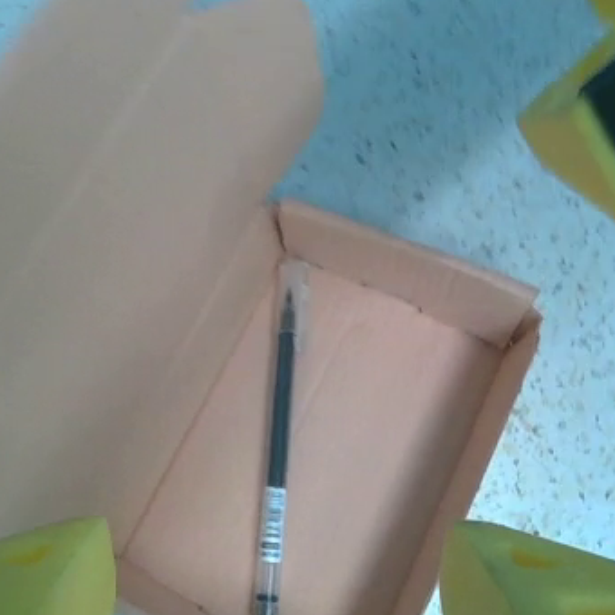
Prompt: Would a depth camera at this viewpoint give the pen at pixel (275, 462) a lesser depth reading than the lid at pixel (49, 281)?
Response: no

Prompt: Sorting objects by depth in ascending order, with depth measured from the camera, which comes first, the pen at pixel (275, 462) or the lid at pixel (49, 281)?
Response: the lid

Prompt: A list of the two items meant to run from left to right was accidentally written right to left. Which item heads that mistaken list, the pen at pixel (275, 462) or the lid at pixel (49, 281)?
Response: the pen

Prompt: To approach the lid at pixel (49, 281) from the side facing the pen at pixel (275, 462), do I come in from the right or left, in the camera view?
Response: right

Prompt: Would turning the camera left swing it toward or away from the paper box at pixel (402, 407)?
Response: away from

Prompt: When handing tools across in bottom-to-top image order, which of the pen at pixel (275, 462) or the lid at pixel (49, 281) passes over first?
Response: the pen

